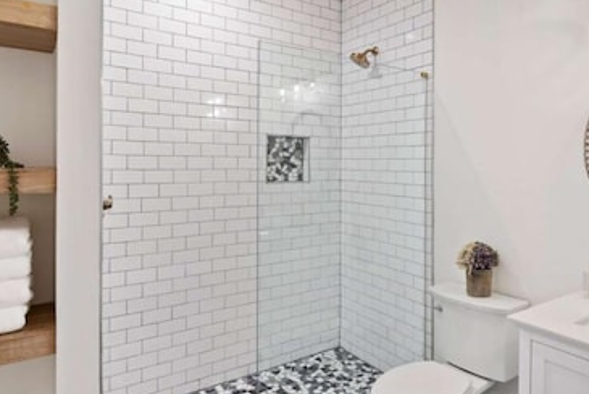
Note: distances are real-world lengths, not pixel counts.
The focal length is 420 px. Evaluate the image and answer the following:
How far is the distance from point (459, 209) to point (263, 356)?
141 centimetres

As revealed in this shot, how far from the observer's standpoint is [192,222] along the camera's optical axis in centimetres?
278

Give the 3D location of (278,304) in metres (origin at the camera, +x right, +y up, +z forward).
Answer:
(-0.07, -0.62, 2.52)

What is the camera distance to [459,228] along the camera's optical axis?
2.30m

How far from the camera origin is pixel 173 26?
2.65 meters

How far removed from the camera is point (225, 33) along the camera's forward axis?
2.80 m

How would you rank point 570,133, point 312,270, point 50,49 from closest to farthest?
point 50,49, point 570,133, point 312,270

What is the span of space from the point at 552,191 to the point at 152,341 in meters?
2.38

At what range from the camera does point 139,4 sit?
101 inches

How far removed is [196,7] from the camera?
2.71 meters

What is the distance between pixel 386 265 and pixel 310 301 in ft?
1.77

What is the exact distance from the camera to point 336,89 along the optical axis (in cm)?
278

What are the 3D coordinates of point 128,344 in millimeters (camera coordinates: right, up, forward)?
(-925, -842, 2642)

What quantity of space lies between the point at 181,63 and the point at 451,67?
1.64 meters

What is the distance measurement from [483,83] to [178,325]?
2301 mm

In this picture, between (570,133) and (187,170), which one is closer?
(570,133)

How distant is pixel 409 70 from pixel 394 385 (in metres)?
1.84

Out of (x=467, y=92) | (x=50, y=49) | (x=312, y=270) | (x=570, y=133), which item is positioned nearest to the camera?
(x=50, y=49)

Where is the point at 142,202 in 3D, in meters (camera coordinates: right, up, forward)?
(-0.86, -0.02, 2.64)

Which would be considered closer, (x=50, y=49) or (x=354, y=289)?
(x=50, y=49)

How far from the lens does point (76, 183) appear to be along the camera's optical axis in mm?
1213

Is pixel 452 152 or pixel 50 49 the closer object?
pixel 50 49

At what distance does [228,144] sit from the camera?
2851mm
